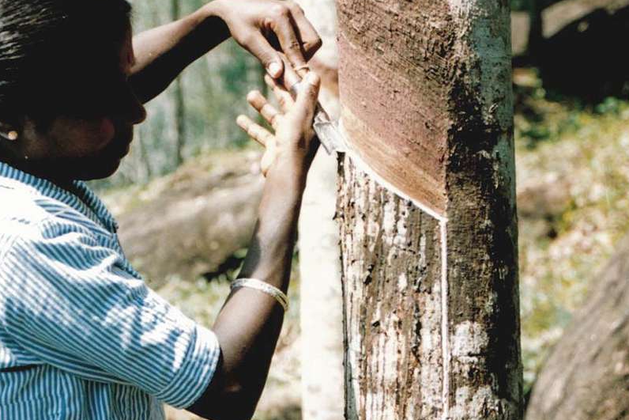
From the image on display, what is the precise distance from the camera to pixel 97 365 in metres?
1.30

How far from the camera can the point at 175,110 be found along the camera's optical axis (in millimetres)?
17661

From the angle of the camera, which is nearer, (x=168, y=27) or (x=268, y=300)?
(x=268, y=300)

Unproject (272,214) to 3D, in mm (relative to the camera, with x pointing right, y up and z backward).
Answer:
(-76, -8, -1492)

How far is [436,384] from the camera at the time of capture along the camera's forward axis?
1.56 meters

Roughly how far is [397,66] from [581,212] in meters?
5.27

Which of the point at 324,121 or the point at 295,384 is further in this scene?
the point at 295,384

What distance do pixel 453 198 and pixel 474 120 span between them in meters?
0.15

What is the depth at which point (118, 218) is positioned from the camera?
872 cm

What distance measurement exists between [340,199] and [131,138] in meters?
0.44

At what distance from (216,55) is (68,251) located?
1050 inches

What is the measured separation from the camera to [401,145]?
1561 millimetres

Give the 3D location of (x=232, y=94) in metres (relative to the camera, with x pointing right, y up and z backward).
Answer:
(-2.35, 3.31, -23.77)

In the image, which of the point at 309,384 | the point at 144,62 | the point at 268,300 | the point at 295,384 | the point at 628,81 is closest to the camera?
the point at 268,300

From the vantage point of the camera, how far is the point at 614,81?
31.7ft

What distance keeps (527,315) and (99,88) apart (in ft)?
14.7

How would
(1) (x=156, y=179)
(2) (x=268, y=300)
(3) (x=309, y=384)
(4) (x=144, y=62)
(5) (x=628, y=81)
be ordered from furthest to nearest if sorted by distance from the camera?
(1) (x=156, y=179), (5) (x=628, y=81), (3) (x=309, y=384), (4) (x=144, y=62), (2) (x=268, y=300)

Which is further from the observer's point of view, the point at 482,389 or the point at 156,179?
the point at 156,179

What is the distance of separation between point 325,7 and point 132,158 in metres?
20.2

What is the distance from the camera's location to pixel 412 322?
1.56 m

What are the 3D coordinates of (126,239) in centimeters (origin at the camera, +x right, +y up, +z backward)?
(-174, -27, -768)

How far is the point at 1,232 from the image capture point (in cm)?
128

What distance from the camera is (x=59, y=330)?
49.9 inches
